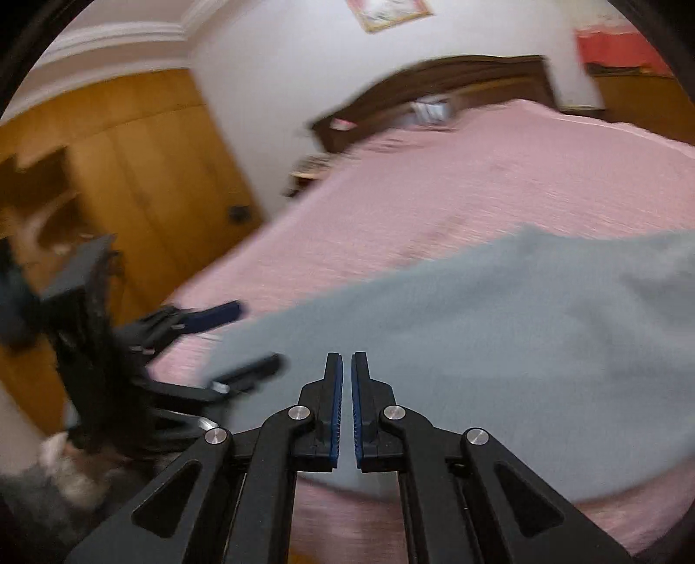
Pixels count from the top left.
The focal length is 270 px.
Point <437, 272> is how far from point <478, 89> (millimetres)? 2412 millimetres
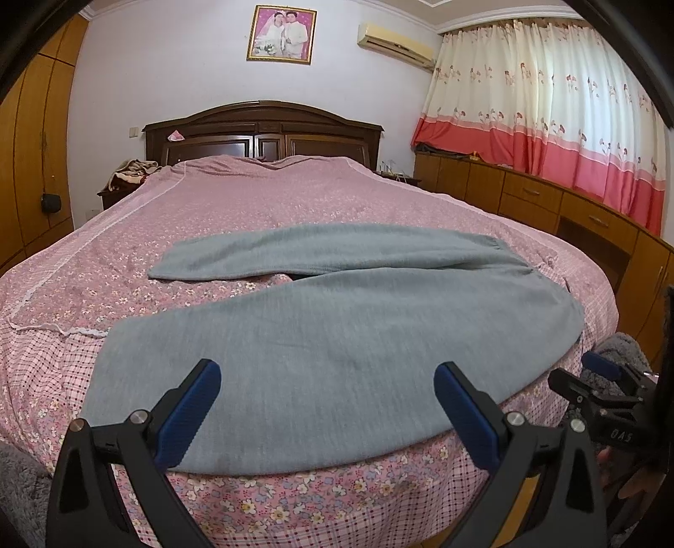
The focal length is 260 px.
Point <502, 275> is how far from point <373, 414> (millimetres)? 318 millimetres
